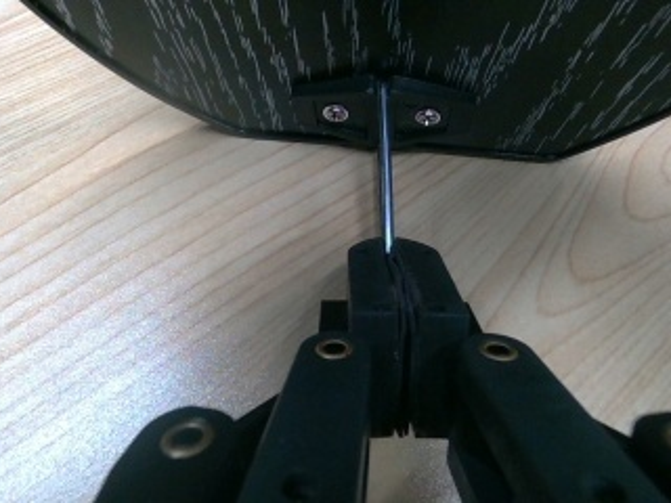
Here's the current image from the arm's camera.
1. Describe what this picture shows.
A black gripper holds a thin metal rod attached to a dark panel with pale streaks, above a light wood-grain surface.
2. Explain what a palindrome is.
A palindrome is a word or phrase that reads the same forwards and backwards.
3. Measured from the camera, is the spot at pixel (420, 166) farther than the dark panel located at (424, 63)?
Yes.
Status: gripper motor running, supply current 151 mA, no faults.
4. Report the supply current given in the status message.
151 mA
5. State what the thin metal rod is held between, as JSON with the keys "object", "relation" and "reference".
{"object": "thin metal rod", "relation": "between", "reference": "gripper fingers"}
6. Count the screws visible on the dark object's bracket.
There are two screws on the bracket.
